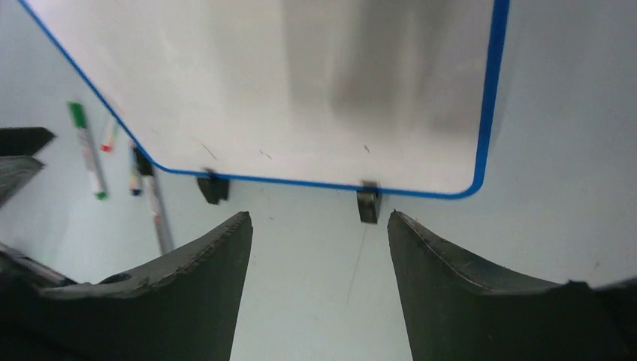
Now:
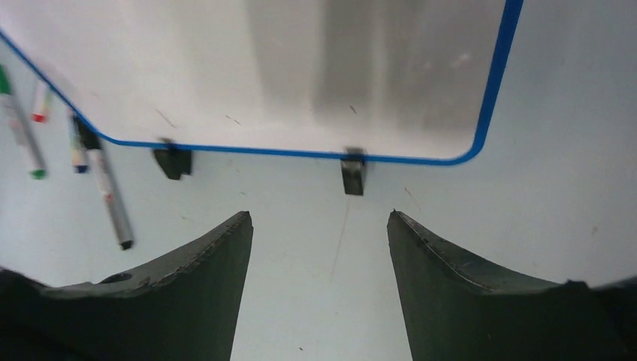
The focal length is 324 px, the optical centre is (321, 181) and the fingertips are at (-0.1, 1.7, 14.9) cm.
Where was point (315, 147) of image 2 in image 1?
[335, 179]
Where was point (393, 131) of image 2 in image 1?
[404, 162]
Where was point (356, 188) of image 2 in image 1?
[370, 217]
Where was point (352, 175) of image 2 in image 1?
[366, 205]
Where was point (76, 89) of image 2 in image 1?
[140, 127]
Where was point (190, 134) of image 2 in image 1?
[229, 166]
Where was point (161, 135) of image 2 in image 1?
[205, 165]
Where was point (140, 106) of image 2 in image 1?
[187, 139]
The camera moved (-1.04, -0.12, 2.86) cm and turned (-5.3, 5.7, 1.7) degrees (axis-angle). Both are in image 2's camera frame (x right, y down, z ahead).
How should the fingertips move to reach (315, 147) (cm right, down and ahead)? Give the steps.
Match in image 1: (335, 179)
Lens distortion: small
With the camera's turn undone = (335, 179) rotated by (5.3, -5.7, -1.7) degrees = (302, 149)
Parallax in x = 302 − 315 = -13 px
Pixels from centre = 302 − 321 = -19 px
Depth = (focal length × move right − pixels from centre × move ahead) / parallax = (324 × (-1.04) − (-19) × 2.86) / (-13) = (-336.96 − (-54.34)) / (-13) = -282.62 / (-13) = 21.7 cm
Right of the camera = (x − centre x) × depth / focal length = (315 − 321) × 21.7 / 324 = -0.4 cm
Down from the camera = (y − centre y) × depth / focal length = (147 − 181) × 21.7 / 324 = -2.3 cm
Offset = (right, down, depth) − fingertips = (-0.4, -2.3, 21.7) − (-0.1, 1.7, 14.9) = (-0.3, -4.0, 6.8) cm
If I closed now, would that point be between the fingertips? no
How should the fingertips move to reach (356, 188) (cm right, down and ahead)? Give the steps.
Match in image 1: (370, 217)
Lens distortion: small
With the camera's turn undone = (370, 217) rotated by (5.3, -5.7, -1.7) degrees = (338, 186)
Parallax in x = 338 − 356 = -18 px
Pixels from centre = 338 − 321 = 17 px
Depth = (focal length × move right − pixels from centre × move ahead) / parallax = (324 × (-1.04) − 17 × 2.86) / (-18) = (-336.96 − 48.62) / (-18) = -385.58 / (-18) = 21.4 cm
Right of the camera = (x − centre x) × depth / focal length = (356 − 321) × 21.4 / 324 = 2.3 cm
Down from the camera = (y − centre y) × depth / focal length = (188 − 181) × 21.4 / 324 = 0.5 cm
Offset = (right, down, depth) − fingertips = (2.3, 0.5, 21.4) − (-0.1, 1.7, 14.9) = (2.4, -1.2, 6.5) cm
If I closed now, would that point be between the fingertips? no
